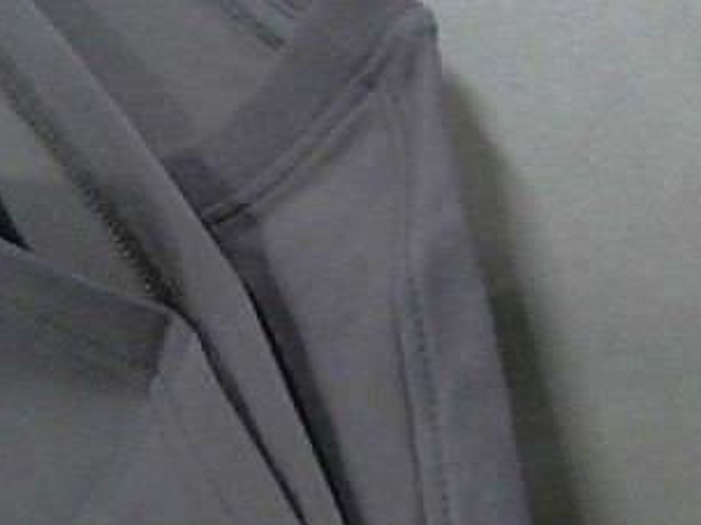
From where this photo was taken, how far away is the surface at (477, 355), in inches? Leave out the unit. 7.4
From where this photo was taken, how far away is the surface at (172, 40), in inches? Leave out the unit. 9.6
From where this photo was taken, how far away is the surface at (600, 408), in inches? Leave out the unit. 7.9
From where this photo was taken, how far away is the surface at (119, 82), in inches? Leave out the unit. 9.7
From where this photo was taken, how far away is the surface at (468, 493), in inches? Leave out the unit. 7.0
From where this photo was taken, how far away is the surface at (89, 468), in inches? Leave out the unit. 9.5
